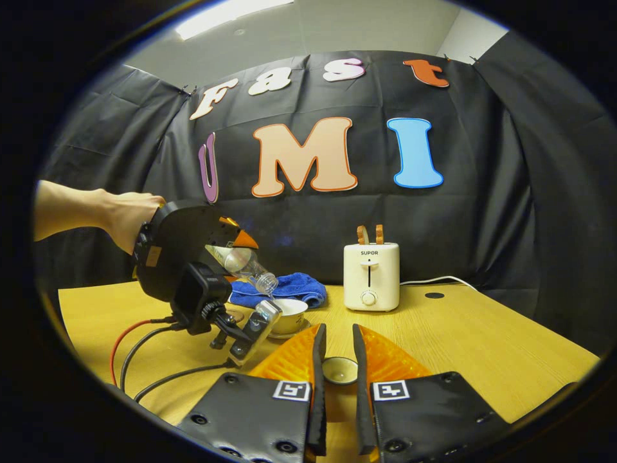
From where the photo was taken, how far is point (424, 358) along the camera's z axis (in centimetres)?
19.6

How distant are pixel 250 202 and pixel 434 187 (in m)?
0.653

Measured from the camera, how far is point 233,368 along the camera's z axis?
0.206 meters

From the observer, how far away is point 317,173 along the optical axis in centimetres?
66.7

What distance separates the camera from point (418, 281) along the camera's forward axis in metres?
0.594

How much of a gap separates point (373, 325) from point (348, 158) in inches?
22.32

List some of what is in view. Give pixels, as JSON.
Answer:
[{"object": "teacup lid", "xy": [339, 370]}]

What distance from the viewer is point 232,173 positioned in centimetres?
77.4

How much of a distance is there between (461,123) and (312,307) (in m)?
0.863

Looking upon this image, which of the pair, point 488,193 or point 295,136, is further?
point 295,136

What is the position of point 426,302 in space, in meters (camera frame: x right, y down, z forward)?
(0.291, 0.205, 0.424)

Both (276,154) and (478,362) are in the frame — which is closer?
(478,362)

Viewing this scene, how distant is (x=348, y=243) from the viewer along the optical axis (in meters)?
0.664

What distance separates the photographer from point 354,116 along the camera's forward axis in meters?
0.628

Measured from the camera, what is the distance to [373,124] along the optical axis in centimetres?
60.9

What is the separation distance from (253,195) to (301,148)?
263 millimetres

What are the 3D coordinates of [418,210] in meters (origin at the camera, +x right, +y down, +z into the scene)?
(0.342, -0.078, 0.574)
